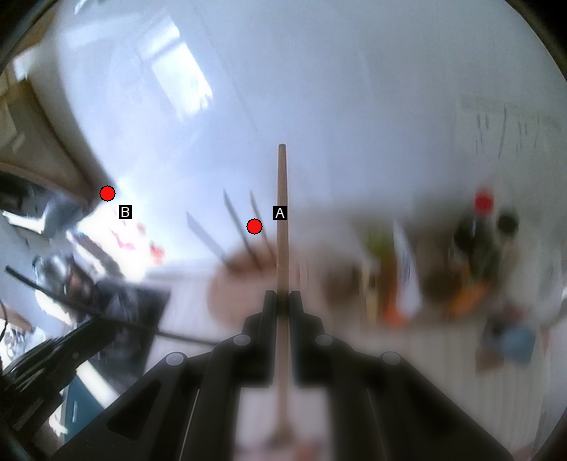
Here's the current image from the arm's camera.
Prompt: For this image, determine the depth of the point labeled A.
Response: 46.8 cm

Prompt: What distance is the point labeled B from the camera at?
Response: 45.4 cm

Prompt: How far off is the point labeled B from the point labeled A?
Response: 44.8 cm

